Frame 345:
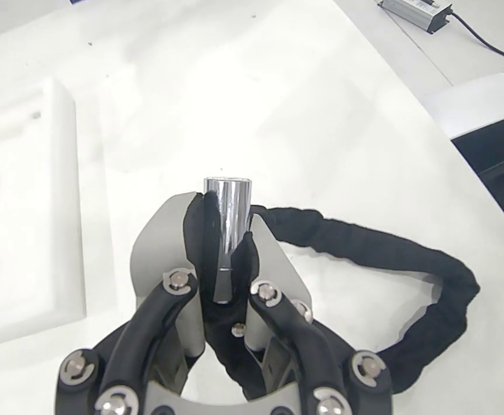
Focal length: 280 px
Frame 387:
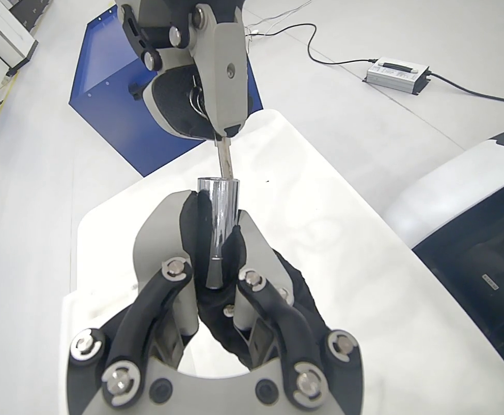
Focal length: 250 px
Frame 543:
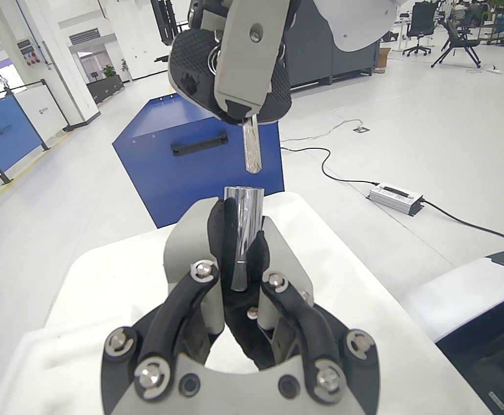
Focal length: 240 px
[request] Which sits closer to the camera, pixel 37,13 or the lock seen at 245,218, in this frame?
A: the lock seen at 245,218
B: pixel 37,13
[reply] A
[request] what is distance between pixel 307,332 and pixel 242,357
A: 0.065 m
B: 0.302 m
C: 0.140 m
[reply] B
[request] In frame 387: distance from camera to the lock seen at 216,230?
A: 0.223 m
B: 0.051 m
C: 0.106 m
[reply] C
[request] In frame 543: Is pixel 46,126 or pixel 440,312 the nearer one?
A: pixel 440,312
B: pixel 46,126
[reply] A
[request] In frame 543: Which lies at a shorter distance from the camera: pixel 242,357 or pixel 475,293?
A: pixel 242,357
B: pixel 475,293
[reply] A
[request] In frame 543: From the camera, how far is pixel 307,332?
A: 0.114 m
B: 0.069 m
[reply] B
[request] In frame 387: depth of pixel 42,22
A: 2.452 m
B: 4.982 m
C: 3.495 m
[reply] B
